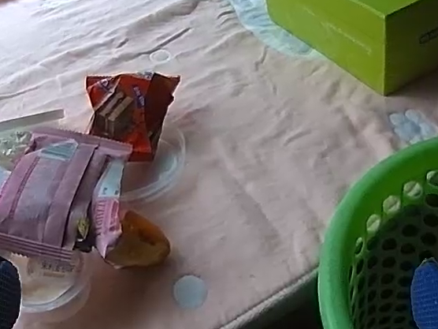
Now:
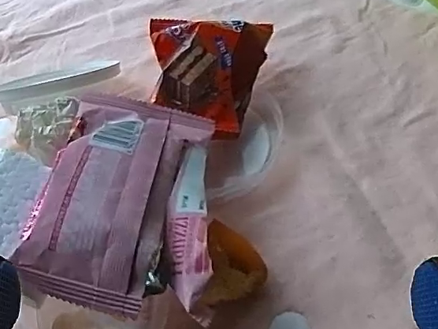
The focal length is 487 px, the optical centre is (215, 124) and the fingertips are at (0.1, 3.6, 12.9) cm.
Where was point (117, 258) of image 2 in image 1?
[55, 222]
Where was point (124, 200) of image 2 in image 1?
[61, 187]
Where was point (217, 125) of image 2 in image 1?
[134, 148]
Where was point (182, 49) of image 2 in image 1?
[108, 95]
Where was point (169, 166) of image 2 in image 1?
[95, 170]
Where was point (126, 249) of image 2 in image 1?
[61, 217]
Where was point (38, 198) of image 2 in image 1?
[2, 189]
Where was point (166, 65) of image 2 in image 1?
[97, 107]
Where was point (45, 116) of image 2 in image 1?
[7, 143]
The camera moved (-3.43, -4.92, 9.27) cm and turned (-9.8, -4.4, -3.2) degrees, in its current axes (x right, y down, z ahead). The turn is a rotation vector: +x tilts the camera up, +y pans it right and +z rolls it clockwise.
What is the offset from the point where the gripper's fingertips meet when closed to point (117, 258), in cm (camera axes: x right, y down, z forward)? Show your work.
Same point in image 1: (55, 222)
Lens distortion: large, but it mostly cancels out here
With the camera's turn undone = (55, 222) rotated by (9.8, 4.4, 3.2) degrees = (95, 129)
Shift in y = 129 − 258 = -129 px
Pixels from centre = 129 − 124 = 5 px
Depth = (focal length × move down − pixels from centre × move ahead) / shift = (487 × (-4.92) − 5 × 9.27) / (-129) = (-2396.04 − 46.35) / (-129) = -2442.39 / (-129) = 18.9 cm
Right of the camera ≈ -4.0 cm
Down from the camera ≈ 5.5 cm
From the fingertips = (right, down, depth) − fingertips = (-4.0, 5.5, 18.9) − (0.1, 3.6, 12.9) = (-4.1, 1.9, 6.0) cm
Between the fingers? no
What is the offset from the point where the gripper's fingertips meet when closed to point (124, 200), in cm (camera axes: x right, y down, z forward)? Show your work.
Same point in image 1: (61, 187)
Lens distortion: small
With the camera's turn undone = (61, 187) rotated by (9.8, 4.4, 3.2) degrees = (101, 95)
Shift in y = 95 − 200 = -105 px
Pixels from centre = 95 − 124 = -29 px
Depth = (focal length × move down − pixels from centre × move ahead) / shift = (487 × (-4.92) − (-29) × 9.27) / (-105) = (-2396.04 − (-268.83)) / (-105) = -2127.21 / (-105) = 20.3 cm
Right of the camera = (x − centre x) × depth / focal length = (124 − 215) × 20.3 / 487 = -3.8 cm
Down from the camera = (y − centre y) × depth / focal length = (200 − 124) × 20.3 / 487 = 3.2 cm
From the fingertips = (right, down, depth) − fingertips = (-3.8, 3.2, 20.3) − (0.1, 3.6, 12.9) = (-3.9, -0.4, 7.4) cm
Between the fingers? no
